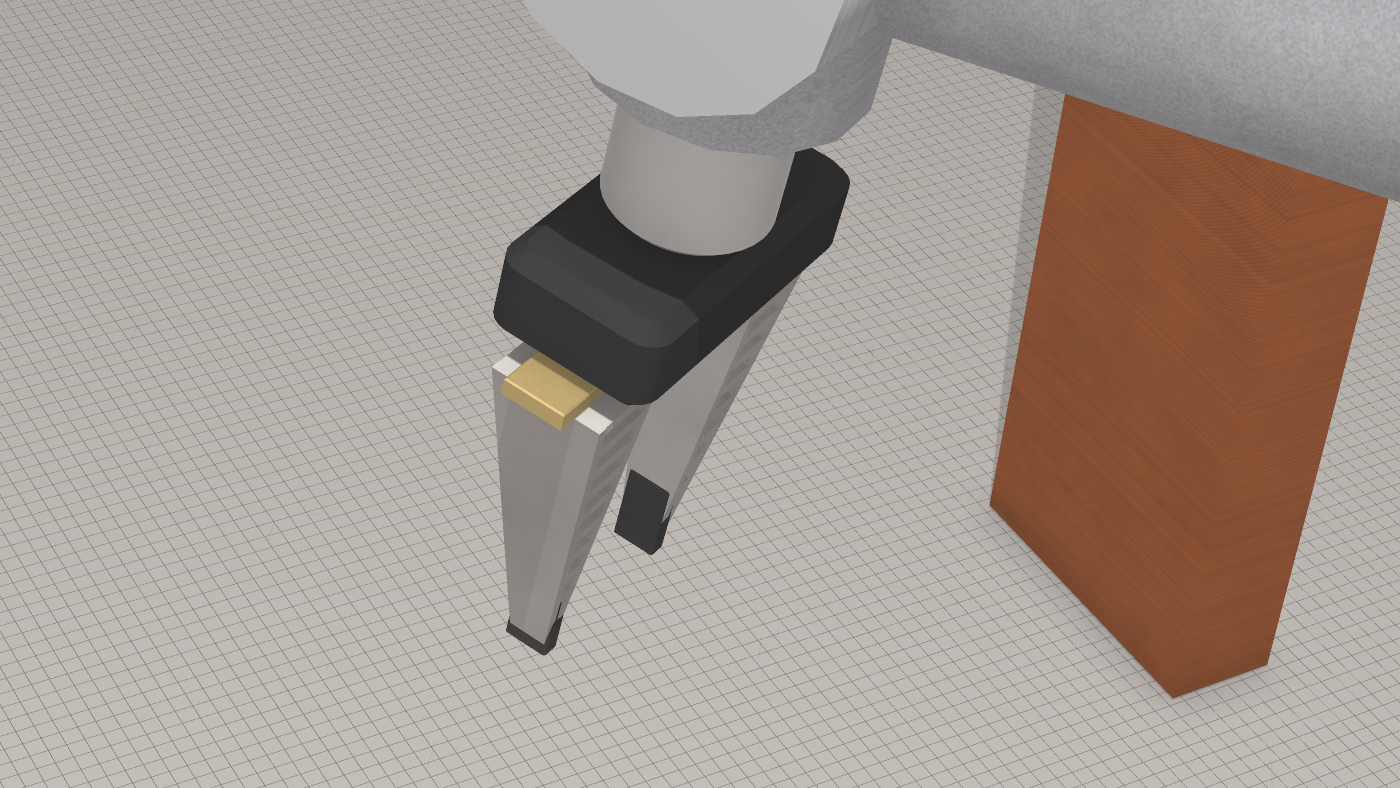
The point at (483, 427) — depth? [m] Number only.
2.73
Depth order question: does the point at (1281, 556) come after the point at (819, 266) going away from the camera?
no
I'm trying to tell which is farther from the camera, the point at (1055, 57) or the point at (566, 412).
point at (566, 412)
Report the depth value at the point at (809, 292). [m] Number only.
2.92
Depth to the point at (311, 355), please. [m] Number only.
2.78
